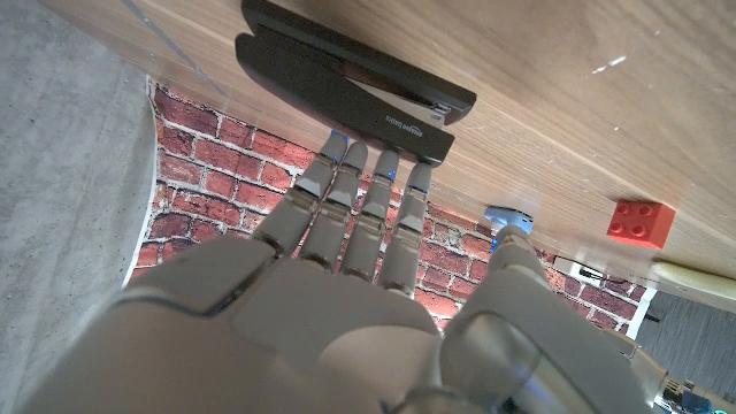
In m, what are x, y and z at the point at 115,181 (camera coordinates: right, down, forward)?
(-0.586, -0.073, 0.583)

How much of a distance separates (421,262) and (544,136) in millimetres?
658

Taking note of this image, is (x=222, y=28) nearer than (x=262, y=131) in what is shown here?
Yes

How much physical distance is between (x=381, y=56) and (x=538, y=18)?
8.1 cm

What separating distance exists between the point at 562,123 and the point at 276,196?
71.8 cm

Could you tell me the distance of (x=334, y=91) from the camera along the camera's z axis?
0.478 feet

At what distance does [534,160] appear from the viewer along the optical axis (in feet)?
0.733

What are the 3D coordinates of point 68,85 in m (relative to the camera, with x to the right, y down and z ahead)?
(-0.506, -0.200, 0.425)

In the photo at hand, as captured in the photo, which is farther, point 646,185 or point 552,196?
point 552,196

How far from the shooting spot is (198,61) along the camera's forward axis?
0.325m

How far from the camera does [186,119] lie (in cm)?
69.8

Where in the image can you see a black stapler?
(358, 85)

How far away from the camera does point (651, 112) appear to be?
0.122 metres

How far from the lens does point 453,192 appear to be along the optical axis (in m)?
0.521

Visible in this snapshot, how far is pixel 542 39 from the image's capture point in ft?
0.353

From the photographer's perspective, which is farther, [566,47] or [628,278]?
[628,278]

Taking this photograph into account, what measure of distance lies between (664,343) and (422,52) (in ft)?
7.208

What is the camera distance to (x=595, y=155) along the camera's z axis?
0.178 meters
